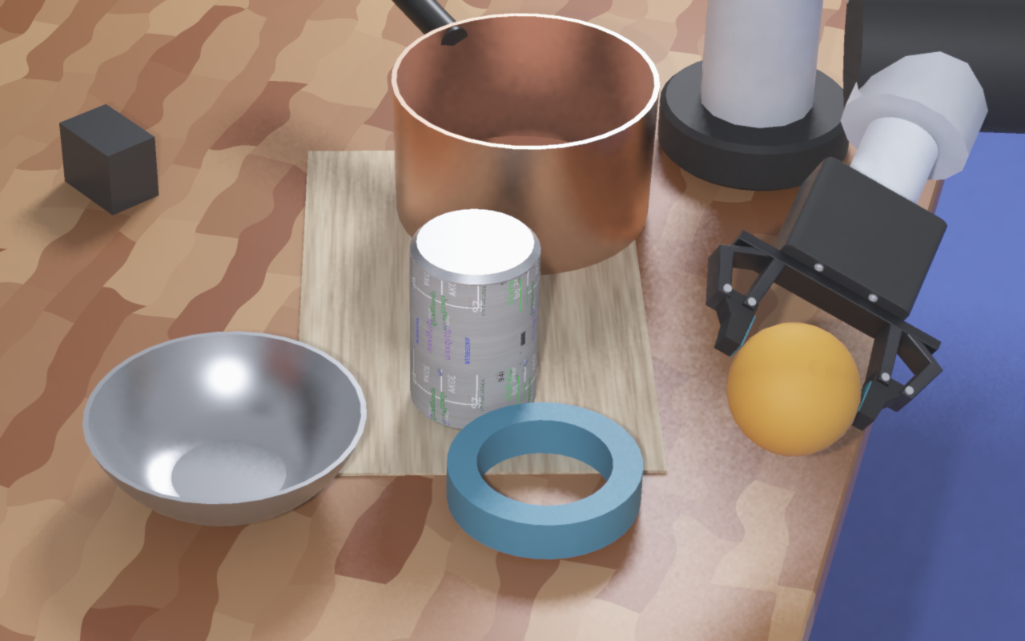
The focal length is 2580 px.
Operator: Checking: how far is the pot at (x=528, y=106) from my camera right now, in centimeters?
Robot: 174
Operator: How far from the camera would you say the block at (x=109, y=159) is, in centimeters?
Robot: 165
Operator: Given 80 centimeters, is the spot at pixel (x=480, y=84) nearer the camera than that? Answer yes or no.
Robot: no
